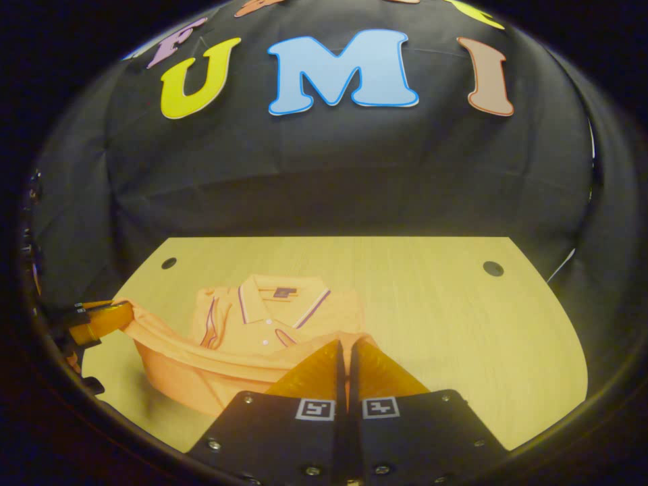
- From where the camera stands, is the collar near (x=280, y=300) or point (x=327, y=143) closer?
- The collar near (x=280, y=300)
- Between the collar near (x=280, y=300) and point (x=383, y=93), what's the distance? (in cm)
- ~54.8 cm
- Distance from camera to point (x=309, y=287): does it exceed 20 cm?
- Yes
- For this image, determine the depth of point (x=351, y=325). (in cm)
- ~31.4 cm
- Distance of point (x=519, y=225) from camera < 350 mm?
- No
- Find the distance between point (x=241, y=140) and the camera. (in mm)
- ~456 mm
